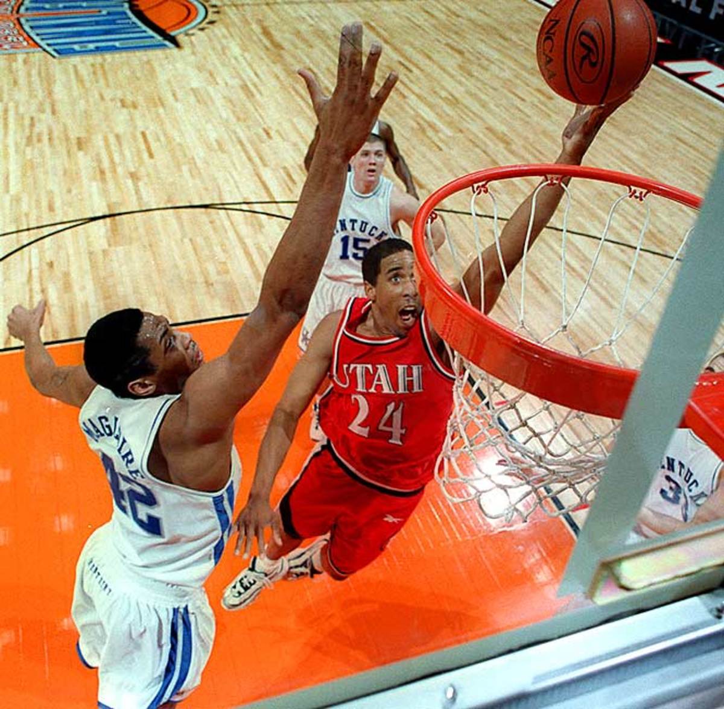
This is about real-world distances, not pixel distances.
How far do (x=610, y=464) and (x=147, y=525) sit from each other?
151cm

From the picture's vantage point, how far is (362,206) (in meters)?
3.40

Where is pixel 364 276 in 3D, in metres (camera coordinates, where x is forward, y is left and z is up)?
(2.57, -0.01, 0.25)

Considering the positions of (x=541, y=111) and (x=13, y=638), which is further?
(x=541, y=111)

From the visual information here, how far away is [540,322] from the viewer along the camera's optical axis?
407 centimetres

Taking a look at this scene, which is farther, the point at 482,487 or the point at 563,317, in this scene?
the point at 563,317

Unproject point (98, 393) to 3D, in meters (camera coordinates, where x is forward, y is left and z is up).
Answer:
(1.90, 0.61, -0.09)

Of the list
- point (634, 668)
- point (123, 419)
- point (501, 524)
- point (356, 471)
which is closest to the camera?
point (634, 668)

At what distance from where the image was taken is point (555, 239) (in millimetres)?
4852

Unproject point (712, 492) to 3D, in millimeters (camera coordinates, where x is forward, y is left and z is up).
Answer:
(1161, -499, -197)

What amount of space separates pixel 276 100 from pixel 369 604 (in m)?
5.02

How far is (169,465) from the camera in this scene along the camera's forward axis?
1.79 m

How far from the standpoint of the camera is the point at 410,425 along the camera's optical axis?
7.84ft

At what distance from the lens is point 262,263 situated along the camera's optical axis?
4547mm

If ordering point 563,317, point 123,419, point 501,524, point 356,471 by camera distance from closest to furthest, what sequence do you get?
point 123,419 < point 356,471 < point 501,524 < point 563,317

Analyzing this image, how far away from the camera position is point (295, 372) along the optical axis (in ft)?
7.93

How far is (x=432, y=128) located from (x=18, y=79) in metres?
3.58

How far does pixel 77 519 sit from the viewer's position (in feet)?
9.78

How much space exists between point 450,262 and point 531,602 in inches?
139

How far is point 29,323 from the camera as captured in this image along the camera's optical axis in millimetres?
2217

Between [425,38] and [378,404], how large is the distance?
22.2 ft

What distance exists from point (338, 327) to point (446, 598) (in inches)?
34.1

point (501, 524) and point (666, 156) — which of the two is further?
point (666, 156)
